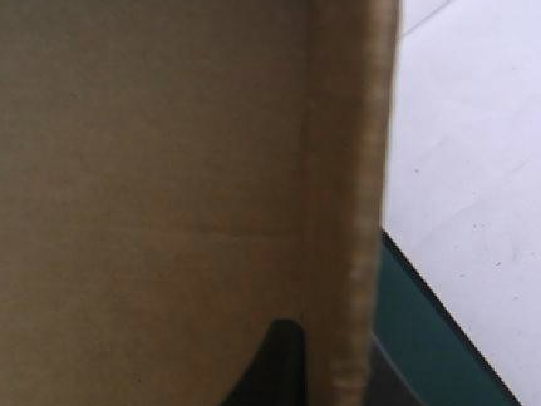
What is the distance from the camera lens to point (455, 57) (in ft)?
0.88

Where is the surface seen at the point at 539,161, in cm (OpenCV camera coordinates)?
(11.9, -1.9, 27.0)

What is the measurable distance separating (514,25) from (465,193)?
77 millimetres

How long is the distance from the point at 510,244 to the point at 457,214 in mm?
28

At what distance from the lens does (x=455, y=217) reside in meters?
0.27

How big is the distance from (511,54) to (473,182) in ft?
0.19

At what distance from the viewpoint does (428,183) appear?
0.27 metres

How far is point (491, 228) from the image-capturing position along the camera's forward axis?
27.1 cm

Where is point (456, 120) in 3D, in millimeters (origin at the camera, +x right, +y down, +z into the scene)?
(82, -36, 269)

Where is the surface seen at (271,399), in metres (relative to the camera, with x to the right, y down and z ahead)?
(0.000, 0.028, 0.088)

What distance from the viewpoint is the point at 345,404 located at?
0.09 meters

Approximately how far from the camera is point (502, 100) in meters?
0.27

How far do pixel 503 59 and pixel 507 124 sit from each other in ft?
0.09

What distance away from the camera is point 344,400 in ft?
0.29

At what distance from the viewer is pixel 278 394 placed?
9.0 centimetres

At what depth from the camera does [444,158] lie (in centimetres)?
27.0
